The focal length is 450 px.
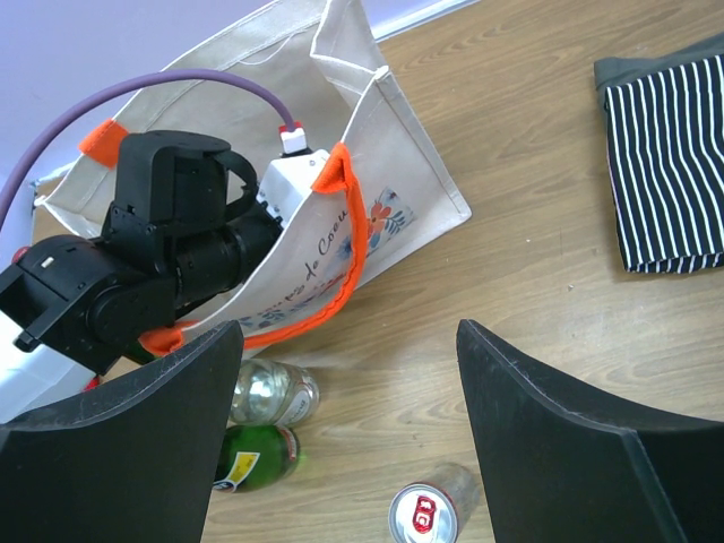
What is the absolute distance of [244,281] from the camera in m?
0.367

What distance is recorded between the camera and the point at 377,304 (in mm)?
528

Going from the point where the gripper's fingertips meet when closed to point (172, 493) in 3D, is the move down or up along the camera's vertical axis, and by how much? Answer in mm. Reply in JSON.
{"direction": "down", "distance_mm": 29}

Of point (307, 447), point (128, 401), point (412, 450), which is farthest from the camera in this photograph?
point (307, 447)

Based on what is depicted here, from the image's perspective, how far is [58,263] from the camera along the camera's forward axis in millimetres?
266

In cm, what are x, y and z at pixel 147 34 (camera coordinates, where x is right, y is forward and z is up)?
(-30.3, 61.1, 33.3)

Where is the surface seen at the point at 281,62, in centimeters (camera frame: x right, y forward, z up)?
(-7.3, 38.5, 18.4)

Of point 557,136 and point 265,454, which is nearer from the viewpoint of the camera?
point 265,454

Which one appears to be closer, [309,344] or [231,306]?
[231,306]

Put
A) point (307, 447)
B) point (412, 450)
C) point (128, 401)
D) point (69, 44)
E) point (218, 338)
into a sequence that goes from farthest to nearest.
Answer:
1. point (69, 44)
2. point (307, 447)
3. point (412, 450)
4. point (218, 338)
5. point (128, 401)

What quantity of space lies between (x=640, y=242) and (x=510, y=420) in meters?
0.394

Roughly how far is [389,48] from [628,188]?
1.265ft

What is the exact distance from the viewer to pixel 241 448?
41.6cm

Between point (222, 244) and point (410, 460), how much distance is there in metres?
0.298

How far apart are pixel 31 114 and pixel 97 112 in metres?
0.099

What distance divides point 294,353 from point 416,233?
20.8 cm

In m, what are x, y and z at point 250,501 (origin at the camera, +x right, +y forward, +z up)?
(-0.133, 0.513, -0.265)

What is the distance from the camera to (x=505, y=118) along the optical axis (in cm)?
54.0

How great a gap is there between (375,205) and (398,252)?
5.67 inches

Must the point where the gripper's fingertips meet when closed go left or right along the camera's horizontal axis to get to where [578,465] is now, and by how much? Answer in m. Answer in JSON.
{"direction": "right", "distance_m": 0.037}

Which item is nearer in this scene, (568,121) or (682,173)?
(682,173)

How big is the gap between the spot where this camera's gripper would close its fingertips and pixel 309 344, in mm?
405

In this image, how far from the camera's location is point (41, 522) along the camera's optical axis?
6.2 centimetres

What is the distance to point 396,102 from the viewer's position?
1.047 ft

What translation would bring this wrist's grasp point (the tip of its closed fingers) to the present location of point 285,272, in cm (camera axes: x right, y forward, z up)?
(-5.4, 19.0, 2.1)

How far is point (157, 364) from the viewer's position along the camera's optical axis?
0.106 m

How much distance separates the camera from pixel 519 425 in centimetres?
9.0
